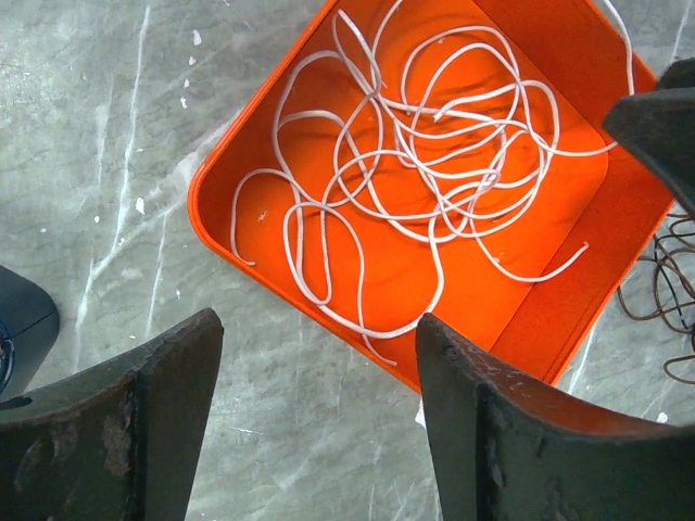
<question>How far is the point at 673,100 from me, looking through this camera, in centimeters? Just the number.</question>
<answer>13.9</answer>
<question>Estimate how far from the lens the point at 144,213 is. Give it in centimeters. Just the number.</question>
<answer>21.7</answer>
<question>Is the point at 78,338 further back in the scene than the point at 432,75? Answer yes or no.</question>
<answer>No.</answer>
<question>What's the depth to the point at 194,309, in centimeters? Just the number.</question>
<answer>22.8</answer>
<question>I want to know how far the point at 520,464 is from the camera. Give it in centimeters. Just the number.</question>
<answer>6.6</answer>
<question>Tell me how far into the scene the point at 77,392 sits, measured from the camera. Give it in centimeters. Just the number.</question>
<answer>7.9</answer>
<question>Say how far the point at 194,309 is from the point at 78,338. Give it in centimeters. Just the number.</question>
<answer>5.4</answer>
